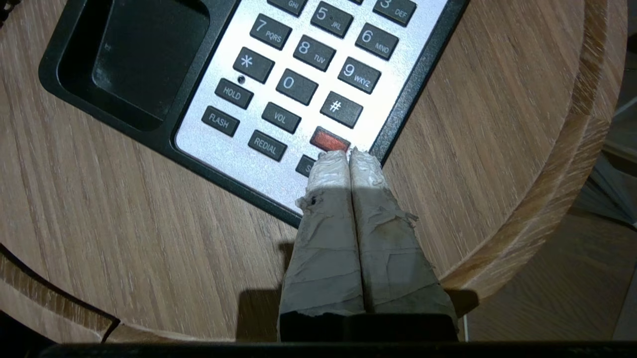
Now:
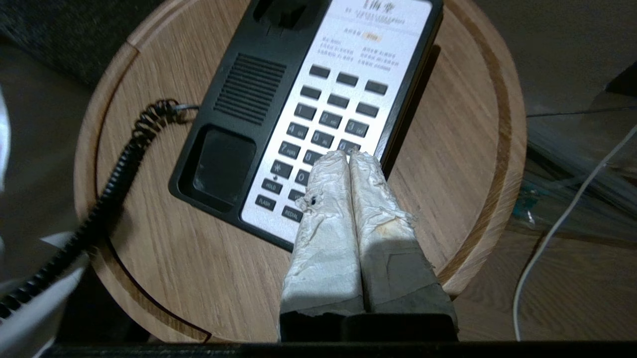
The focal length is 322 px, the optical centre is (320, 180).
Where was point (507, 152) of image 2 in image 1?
[592, 88]
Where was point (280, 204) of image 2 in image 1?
[248, 126]
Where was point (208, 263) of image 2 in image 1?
[119, 212]
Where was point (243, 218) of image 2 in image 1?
[178, 143]
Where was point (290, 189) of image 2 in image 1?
[267, 102]
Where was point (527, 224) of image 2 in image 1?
hidden
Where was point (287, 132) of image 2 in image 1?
[269, 2]
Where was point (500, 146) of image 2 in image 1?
[580, 79]
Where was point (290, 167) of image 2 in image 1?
[270, 63]
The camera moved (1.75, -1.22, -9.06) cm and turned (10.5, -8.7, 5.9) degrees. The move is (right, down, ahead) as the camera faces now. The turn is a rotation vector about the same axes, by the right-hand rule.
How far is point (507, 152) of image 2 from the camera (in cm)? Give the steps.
Match in image 1: (592, 88)
Lens distortion: small
Without the rotation = (592, 88) rotated by (-10.5, 8.7, -5.9) degrees = (663, 108)
Disparity in x = 663 - 507 = 156 px
Pixels from centre = 663 - 320 = 343 px
Depth = (focal length * move right - pixels from centre * move ahead) / disparity = (322 * 1.75 - 343 * (-9.06)) / 156 = (563.5 - (-3107.58)) / 156 = 3671.08 / 156 = 23.5 cm
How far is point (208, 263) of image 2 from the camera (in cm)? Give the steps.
Match in image 1: (119, 212)
Lens distortion: small
Without the rotation = (119, 212) rotated by (-10.5, 8.7, -5.9) degrees = (182, 286)
Disparity in x = 182 - 208 = -26 px
Pixels from centre = 182 - 320 = -138 px
Depth = (focal length * move right - pixels from centre * move ahead) / disparity = (322 * 1.75 - (-138) * (-9.06)) / (-26) = (563.5 - 1250.28) / (-26) = -686.78 / (-26) = 26.4 cm
